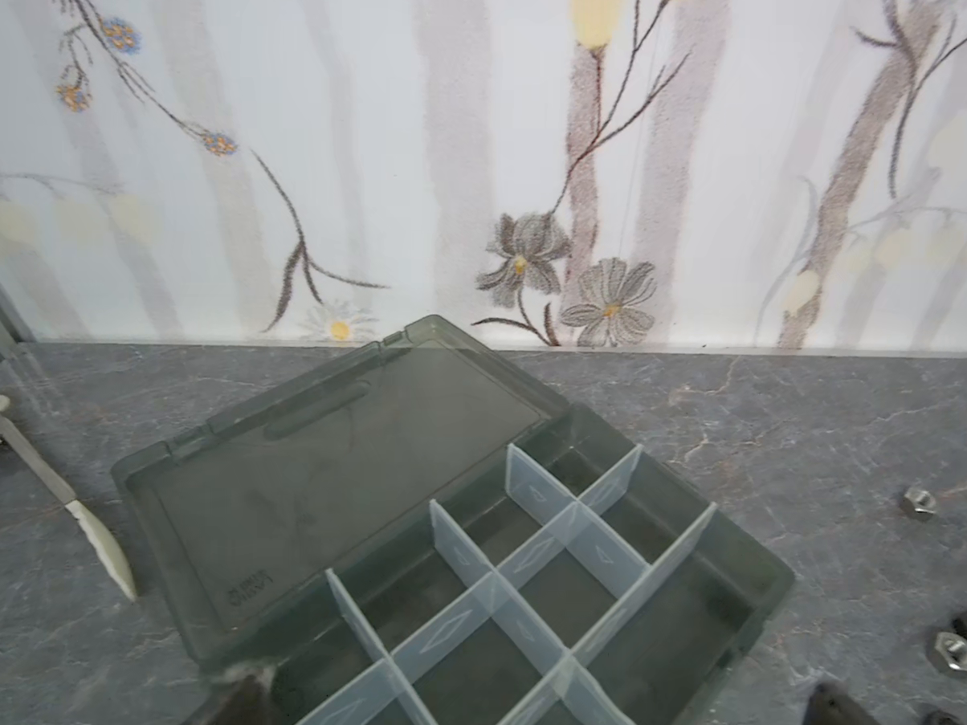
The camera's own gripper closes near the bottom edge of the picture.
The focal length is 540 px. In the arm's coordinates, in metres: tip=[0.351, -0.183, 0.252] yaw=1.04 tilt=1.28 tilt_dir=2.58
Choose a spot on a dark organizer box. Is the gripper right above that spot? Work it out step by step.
Dark organizer box: at (728, 590)
Spot straight below the gripper: below the picture
Error right in the picture ≈ 0.169 m
Error up in the picture ≈ 0.155 m
Picture right, in the arm's axes = (cos(yaw), sin(yaw)) = (cos(1.04), sin(1.04)) = (0.506, 0.862)
Picture up, in the arm's axes = (-sin(yaw), cos(yaw)) = (-0.862, 0.506)
Move = error right · picture right + error up · picture up = 0.169 · (0.506, 0.862) + 0.155 · (-0.862, 0.506) = (-0.048, 0.224) m
New position = tip + move = (0.351, -0.183) + (-0.048, 0.224) = (0.303, 0.041) m
Distance to move = √((-0.048)² + 0.224²) = 0.229 m
Lined up (within 0.02 m)? 0.229 ≥ 0.02, so no
